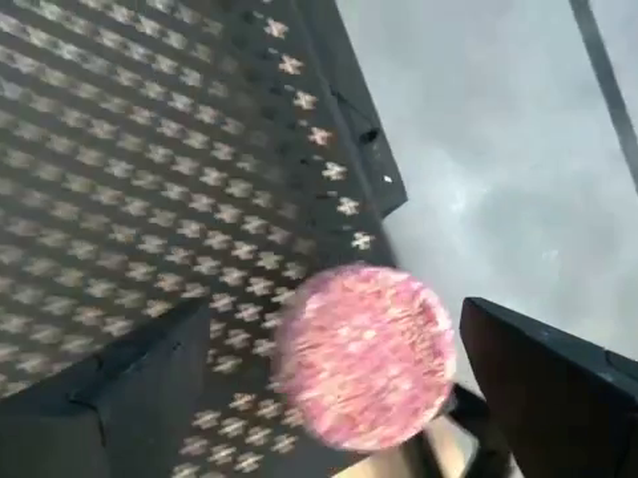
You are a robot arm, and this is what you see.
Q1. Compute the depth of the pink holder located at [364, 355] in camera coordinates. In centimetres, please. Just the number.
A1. 14.4

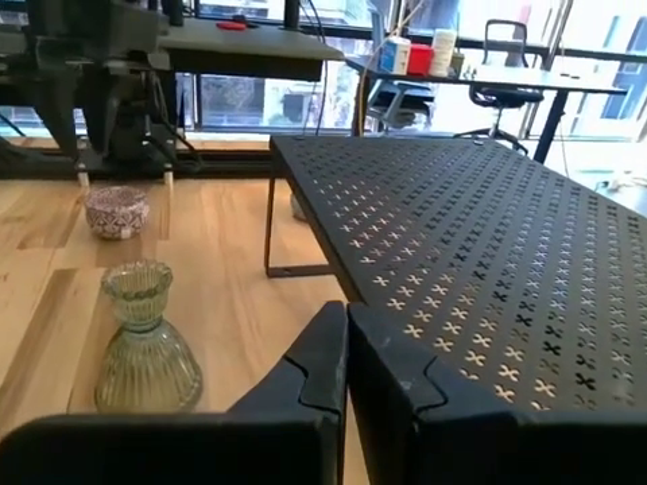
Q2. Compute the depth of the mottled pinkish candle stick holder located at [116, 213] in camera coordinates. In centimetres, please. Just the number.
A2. 43.5

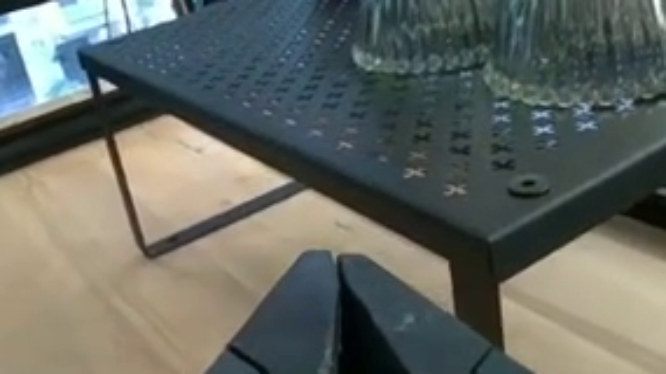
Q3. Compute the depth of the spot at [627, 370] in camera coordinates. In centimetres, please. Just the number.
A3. 32.3

